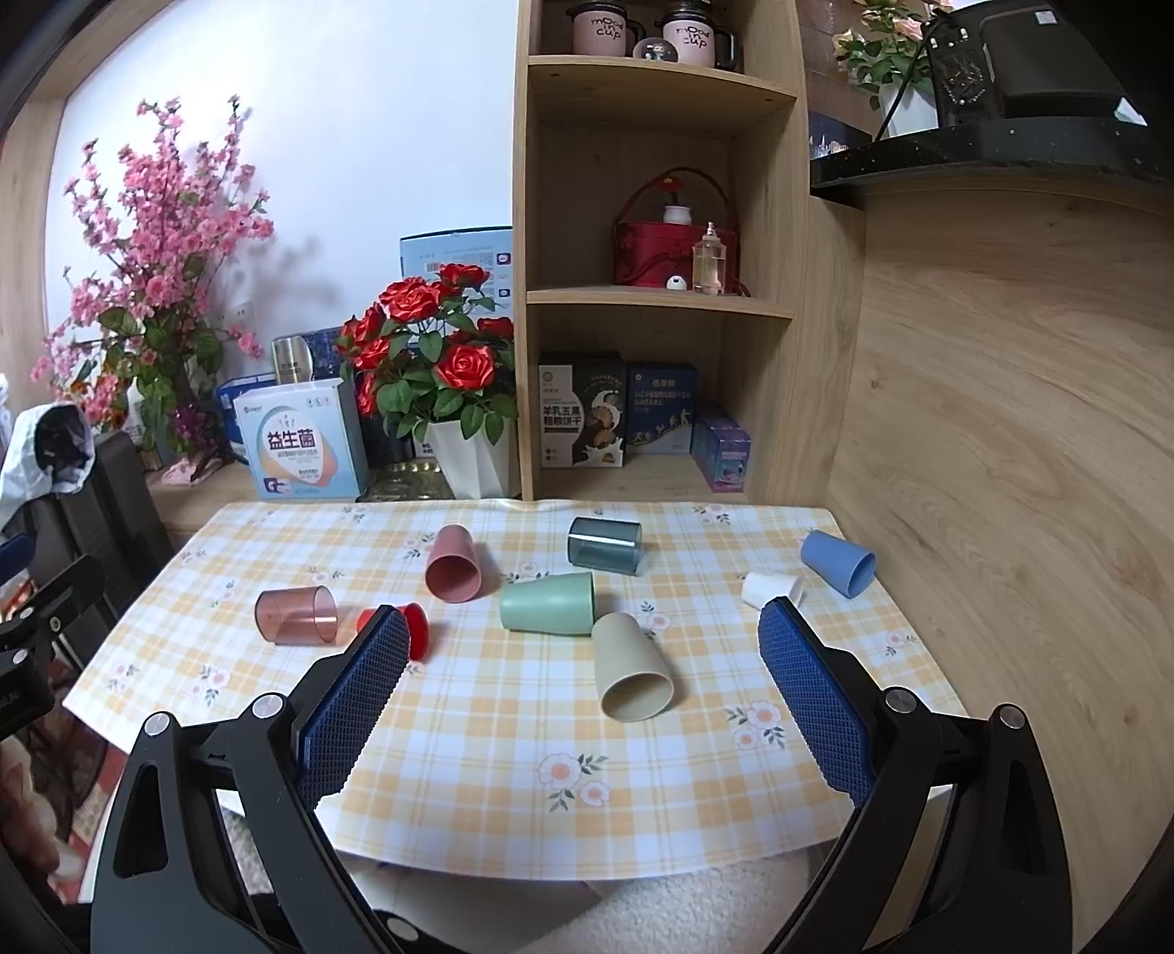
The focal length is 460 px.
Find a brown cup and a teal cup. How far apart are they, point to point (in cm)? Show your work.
Brown cup: pixel (454, 571), depth ≈ 58.9 cm
Teal cup: pixel (552, 604), depth ≈ 48.7 cm
Gap across the image ≈ 13.9 cm
Depth gap = 58.9 - 48.7 = 10.2 cm
Straight-line distance = √(gap across the image² + depth gap²) = √(13.9² + 10.2²) = 17.2 cm
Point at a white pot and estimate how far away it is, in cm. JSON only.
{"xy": [478, 472], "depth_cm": 74.8}
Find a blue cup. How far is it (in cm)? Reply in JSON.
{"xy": [845, 564], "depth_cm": 53.8}
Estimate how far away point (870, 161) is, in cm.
36.0
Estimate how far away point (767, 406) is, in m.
0.750
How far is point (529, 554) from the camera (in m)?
0.657
